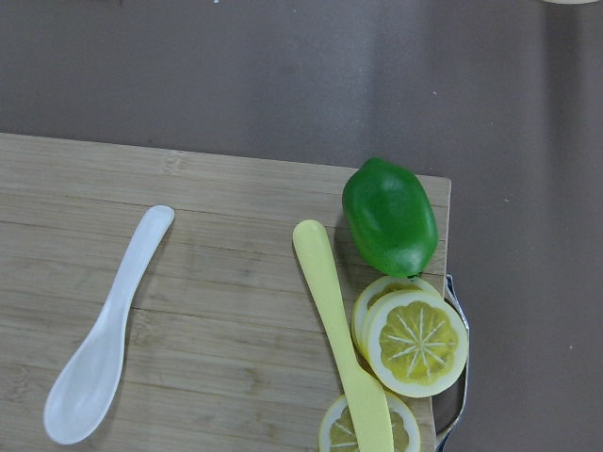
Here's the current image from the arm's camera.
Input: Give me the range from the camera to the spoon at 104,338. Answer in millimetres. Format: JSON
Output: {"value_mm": 268}
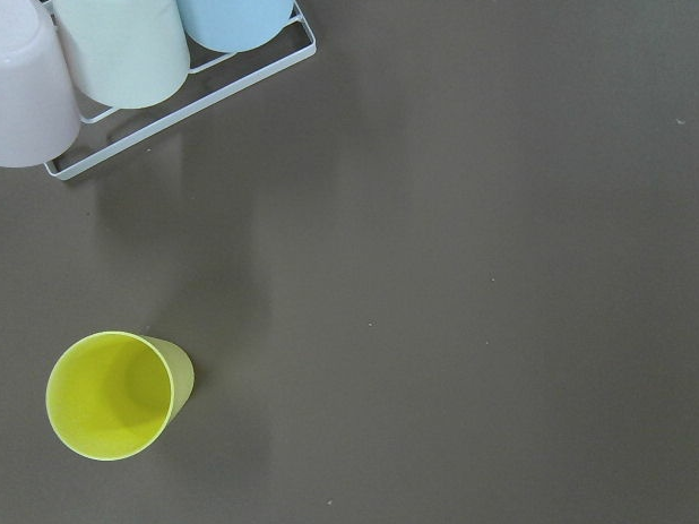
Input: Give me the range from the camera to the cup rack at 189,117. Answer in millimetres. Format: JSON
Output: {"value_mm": 411}
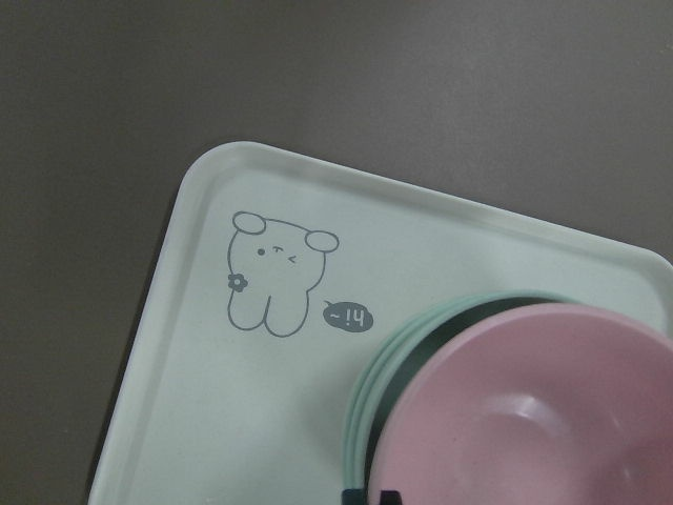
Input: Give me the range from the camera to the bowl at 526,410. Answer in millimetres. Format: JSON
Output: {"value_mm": 219}
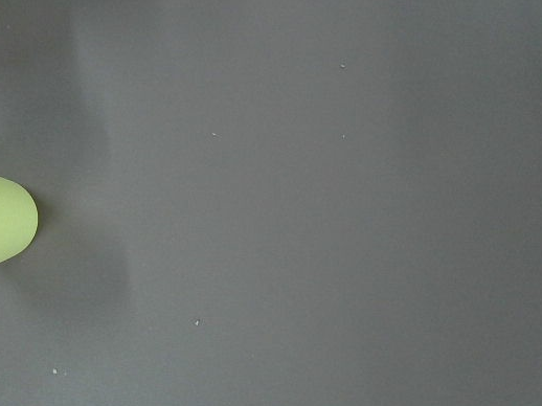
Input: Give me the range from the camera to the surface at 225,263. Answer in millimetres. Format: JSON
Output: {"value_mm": 337}
